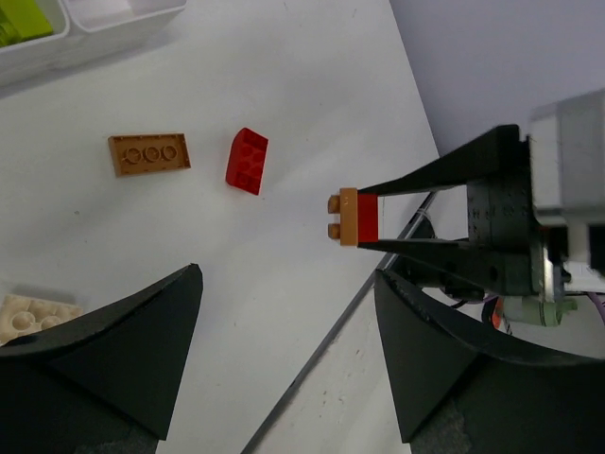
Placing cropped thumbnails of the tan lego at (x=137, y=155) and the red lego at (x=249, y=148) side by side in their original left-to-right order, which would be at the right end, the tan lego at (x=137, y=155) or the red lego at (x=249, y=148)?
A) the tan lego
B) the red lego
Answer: B
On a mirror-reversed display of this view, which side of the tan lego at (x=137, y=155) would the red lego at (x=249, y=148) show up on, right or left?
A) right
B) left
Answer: B
